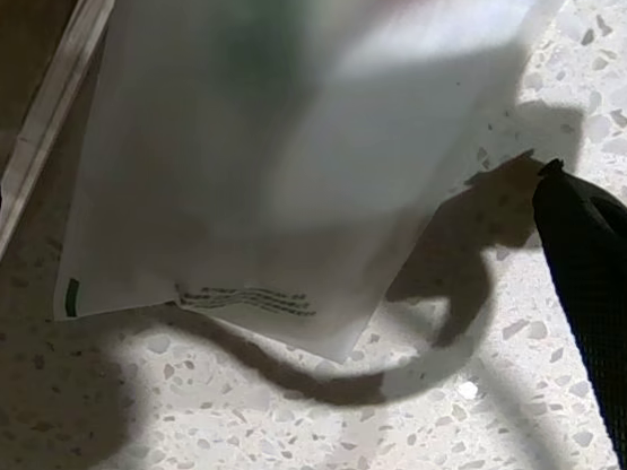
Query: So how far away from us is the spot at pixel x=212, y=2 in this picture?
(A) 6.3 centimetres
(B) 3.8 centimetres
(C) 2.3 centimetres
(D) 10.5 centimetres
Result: D
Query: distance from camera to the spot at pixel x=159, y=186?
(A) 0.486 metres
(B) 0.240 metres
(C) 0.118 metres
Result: C
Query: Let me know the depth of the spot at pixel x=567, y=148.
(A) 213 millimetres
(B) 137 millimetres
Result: B
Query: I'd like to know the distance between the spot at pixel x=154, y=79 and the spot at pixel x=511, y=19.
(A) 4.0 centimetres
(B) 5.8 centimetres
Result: B
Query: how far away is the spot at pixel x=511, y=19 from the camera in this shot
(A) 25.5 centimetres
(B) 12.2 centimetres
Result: B
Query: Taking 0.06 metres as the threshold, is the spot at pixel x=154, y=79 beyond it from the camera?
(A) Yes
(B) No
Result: A
